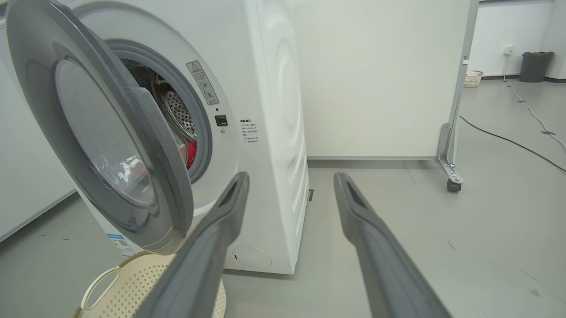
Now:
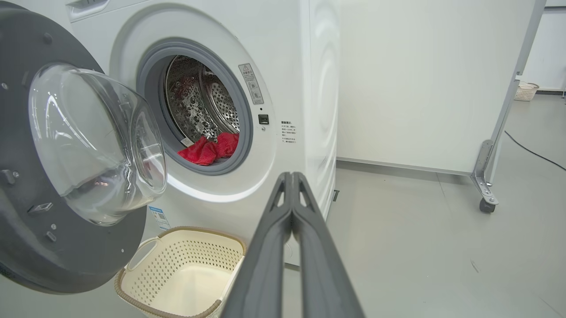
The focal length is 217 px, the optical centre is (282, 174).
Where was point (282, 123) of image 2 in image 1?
[241, 121]
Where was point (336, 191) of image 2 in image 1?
[310, 190]
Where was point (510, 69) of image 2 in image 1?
[457, 53]
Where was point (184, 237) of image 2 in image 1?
[150, 263]
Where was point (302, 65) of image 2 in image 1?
[254, 57]
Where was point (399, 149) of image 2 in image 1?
[366, 142]
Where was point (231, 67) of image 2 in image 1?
[178, 67]
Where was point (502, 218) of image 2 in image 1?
[470, 196]
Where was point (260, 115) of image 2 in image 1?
[217, 117]
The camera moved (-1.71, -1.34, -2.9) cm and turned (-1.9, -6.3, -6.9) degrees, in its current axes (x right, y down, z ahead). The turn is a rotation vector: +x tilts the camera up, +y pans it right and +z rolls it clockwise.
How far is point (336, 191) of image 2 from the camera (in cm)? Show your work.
Same point in image 1: (310, 190)
Lens distortion: small
Corrected for the turn = (310, 190) rotated by (1.9, 6.3, 6.9) degrees = (333, 188)
Disparity in x = 333 - 336 = -3 px, too small to triangulate
Depth by eye: about 96.1 cm
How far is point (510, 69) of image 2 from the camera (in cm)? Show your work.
Same point in image 1: (457, 53)
Lens distortion: too large to triangulate
Depth by eye: about 67.9 cm
